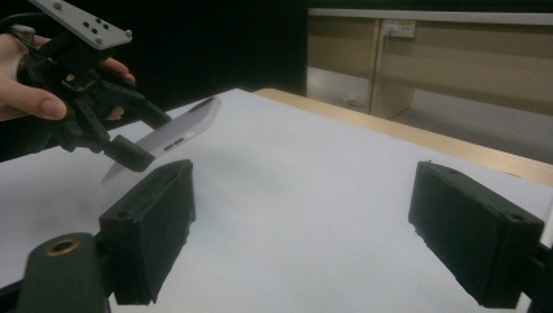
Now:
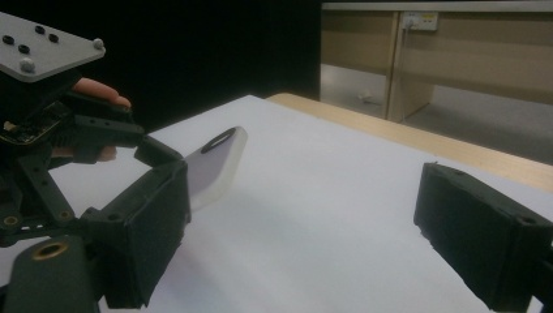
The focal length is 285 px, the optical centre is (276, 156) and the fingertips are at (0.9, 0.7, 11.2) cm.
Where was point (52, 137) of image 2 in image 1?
[89, 91]
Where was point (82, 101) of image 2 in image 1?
[106, 72]
